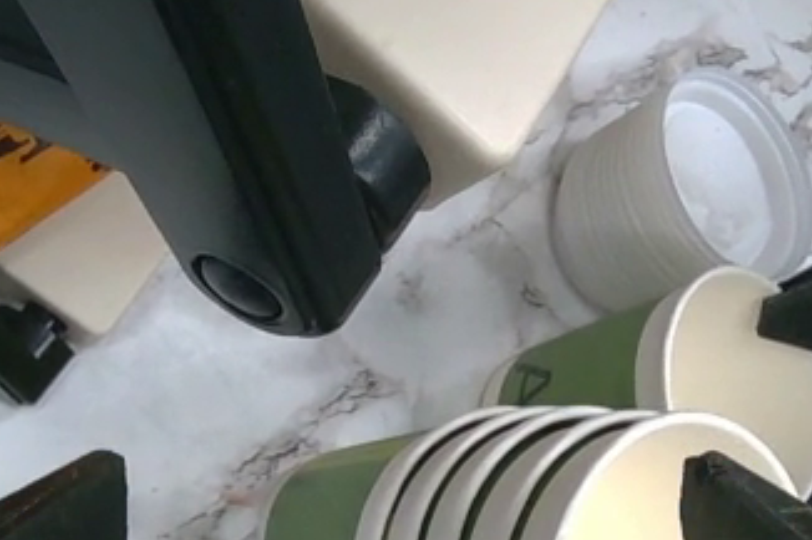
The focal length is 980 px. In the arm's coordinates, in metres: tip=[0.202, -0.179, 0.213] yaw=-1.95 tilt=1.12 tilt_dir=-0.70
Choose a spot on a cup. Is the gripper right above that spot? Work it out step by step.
Cup: pixel (591, 508)
Where the gripper would land: (89, 488)
Gap right in the picture ≈ 0.071 m
Gap up in the picture ≈ -0.006 m
Picture right, in the arm's axes = (cos(yaw), sin(yaw)) = (cos(-1.95), sin(-1.95)) = (-0.370, -0.929)
Picture up, in the arm's axes = (-sin(yaw), cos(yaw)) = (0.929, -0.370)
Move = gap right * picture right + gap up * picture up = 0.071 * (-0.370, -0.929) + (-0.006) * (0.929, -0.370) = (-0.032, -0.064) m
New position = tip + move = (0.202, -0.179) + (-0.032, -0.064) = (0.170, -0.243) m
Length of the move = sqrt((-0.032)^2 + (-0.064)^2) = 0.072 m
Lined up (within 0.02 m)? 0.072 >= 0.02, so no
